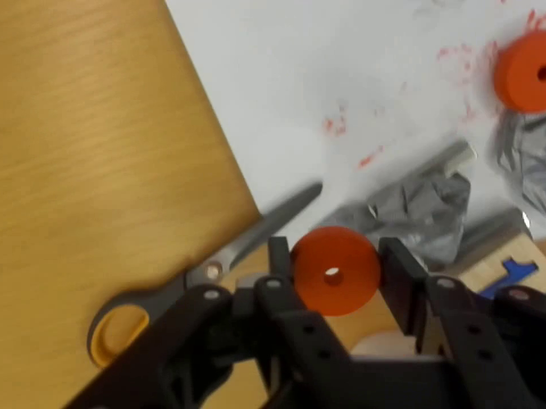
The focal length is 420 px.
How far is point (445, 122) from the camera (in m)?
0.21
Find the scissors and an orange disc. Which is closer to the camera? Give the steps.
Scissors: at (215, 269), depth ≈ 25.5 cm
Orange disc: at (336, 293), depth ≈ 16.7 cm
Compare the depths: 16.7 < 25.5
Answer: orange disc
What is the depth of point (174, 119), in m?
0.22
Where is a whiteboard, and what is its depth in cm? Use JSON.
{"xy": [280, 103], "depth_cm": 21.2}
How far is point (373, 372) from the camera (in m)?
0.09
